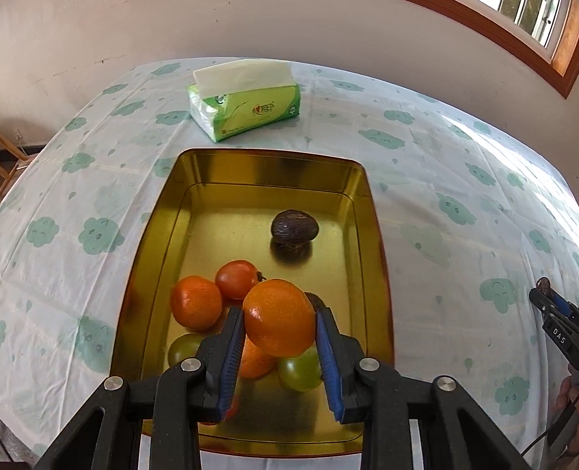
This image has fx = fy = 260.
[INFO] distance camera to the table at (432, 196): 29.5 centimetres.
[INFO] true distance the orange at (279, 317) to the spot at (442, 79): 86.6 centimetres.
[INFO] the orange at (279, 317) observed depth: 10.7 centimetres.
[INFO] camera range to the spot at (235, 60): 48.1 centimetres.
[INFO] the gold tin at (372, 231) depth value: 20.5 centimetres.
